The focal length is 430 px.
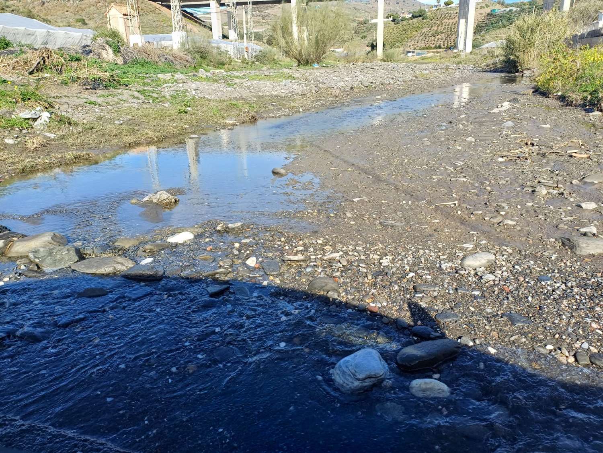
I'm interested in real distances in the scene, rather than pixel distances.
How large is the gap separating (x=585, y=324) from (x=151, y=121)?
1034 centimetres

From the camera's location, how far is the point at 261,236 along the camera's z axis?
14.8 ft

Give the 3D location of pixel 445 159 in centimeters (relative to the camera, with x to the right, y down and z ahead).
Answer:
(230, -107, 689)

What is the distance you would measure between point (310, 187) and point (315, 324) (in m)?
3.29

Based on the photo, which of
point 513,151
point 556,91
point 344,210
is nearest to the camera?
point 344,210

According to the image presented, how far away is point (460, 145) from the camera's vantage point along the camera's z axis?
25.3 feet

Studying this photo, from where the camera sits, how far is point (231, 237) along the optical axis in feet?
14.8

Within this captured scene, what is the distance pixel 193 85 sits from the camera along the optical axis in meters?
14.6

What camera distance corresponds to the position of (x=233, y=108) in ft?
42.9

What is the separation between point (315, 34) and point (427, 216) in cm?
2390

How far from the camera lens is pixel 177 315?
3207 mm

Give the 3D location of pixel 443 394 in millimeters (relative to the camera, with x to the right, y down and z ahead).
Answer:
(788, 929, 2393)

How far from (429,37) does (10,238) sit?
2726 inches

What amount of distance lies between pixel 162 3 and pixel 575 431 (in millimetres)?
55489

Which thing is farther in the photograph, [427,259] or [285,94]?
[285,94]

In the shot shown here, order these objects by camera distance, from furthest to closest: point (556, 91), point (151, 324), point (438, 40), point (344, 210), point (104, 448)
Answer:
point (438, 40) → point (556, 91) → point (344, 210) → point (151, 324) → point (104, 448)

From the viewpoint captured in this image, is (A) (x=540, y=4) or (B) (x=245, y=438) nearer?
(B) (x=245, y=438)

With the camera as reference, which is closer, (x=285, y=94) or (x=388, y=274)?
(x=388, y=274)

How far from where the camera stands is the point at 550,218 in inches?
175

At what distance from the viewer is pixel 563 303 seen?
303 cm

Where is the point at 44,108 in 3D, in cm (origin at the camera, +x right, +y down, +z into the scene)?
(-601, -276, 1009)

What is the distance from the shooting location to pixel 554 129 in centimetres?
837

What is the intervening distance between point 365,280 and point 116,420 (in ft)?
6.66
